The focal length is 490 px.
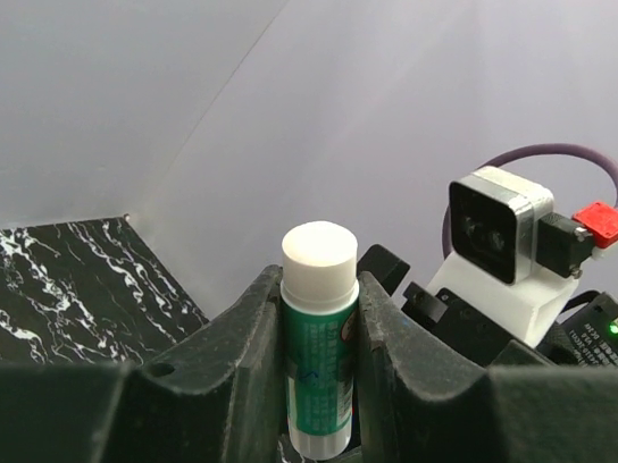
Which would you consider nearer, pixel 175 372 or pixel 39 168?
pixel 175 372

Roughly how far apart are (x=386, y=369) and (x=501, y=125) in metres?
0.696

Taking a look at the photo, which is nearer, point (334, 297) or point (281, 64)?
point (334, 297)

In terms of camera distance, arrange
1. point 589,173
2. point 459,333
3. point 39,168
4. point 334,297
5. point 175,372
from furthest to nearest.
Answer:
point 39,168 > point 589,173 > point 459,333 > point 334,297 > point 175,372

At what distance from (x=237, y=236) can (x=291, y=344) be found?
798mm

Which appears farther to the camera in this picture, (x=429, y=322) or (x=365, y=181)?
(x=365, y=181)

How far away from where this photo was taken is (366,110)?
0.782 m

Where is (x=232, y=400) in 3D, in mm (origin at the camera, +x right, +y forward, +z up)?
(-10, 67, -23)

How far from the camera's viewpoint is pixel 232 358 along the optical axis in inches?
3.27

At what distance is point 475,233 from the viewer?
0.218 metres

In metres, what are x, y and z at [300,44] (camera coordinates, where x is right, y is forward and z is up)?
(-0.013, 0.825, 0.317)

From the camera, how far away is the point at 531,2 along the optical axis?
661 millimetres

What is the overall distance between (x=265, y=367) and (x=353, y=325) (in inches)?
1.36

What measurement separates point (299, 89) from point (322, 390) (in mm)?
758

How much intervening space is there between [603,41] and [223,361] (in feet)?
2.406

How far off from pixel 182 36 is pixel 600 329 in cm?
68.5

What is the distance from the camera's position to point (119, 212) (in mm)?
952

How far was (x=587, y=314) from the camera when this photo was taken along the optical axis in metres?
0.237

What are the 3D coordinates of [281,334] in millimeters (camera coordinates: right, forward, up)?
(-7, 123, -25)

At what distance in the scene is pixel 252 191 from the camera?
89.1 centimetres

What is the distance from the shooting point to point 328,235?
0.119 metres

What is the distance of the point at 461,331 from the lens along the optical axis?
0.205m

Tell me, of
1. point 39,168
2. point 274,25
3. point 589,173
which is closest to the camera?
point 589,173
